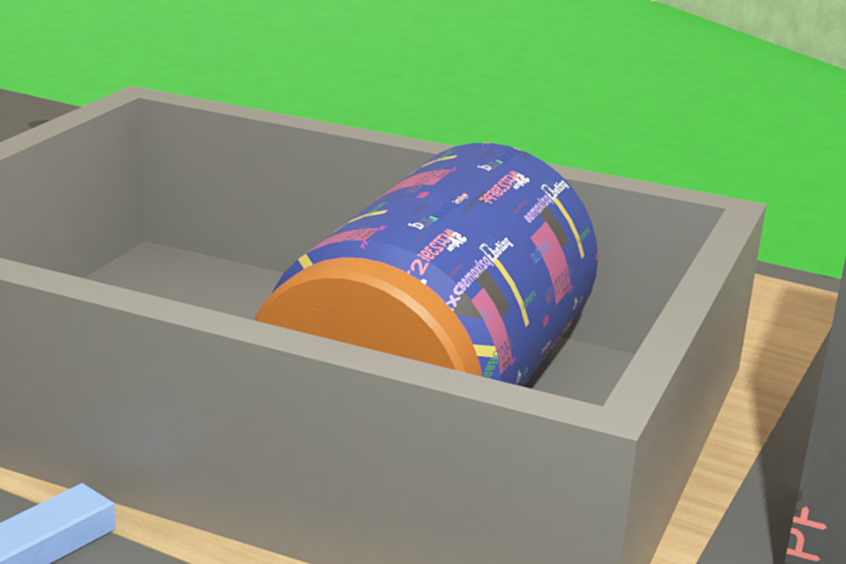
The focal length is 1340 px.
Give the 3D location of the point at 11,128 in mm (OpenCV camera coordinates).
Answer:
(-245, -92, 800)

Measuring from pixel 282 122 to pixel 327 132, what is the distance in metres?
0.024

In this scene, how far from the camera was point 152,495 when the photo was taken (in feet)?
1.473

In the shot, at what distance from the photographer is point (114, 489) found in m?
0.455

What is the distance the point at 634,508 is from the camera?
38.6 centimetres

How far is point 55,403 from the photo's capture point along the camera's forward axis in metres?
0.451

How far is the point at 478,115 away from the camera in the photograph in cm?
369.9

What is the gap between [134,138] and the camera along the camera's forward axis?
624 mm

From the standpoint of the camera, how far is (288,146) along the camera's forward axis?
59.8 centimetres

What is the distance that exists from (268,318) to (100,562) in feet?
0.310

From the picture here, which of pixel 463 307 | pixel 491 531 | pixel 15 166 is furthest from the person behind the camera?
pixel 15 166

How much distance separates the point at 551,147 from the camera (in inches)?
137.30

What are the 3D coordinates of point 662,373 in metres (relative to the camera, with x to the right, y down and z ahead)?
(0.072, 0.027, 0.403)

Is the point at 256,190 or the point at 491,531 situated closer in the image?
the point at 491,531

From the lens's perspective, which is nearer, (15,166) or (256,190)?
(15,166)

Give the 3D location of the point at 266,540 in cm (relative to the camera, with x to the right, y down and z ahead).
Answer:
(-5.1, 8.4, 43.6)

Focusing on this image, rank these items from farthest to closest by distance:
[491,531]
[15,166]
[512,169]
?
[15,166] > [512,169] > [491,531]

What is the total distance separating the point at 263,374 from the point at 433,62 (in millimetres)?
3822

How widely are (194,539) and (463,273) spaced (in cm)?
12.4

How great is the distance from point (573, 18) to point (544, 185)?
4373 millimetres

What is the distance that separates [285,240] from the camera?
2.026 feet

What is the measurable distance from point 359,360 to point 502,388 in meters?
0.044

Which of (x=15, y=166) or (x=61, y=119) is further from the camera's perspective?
(x=61, y=119)
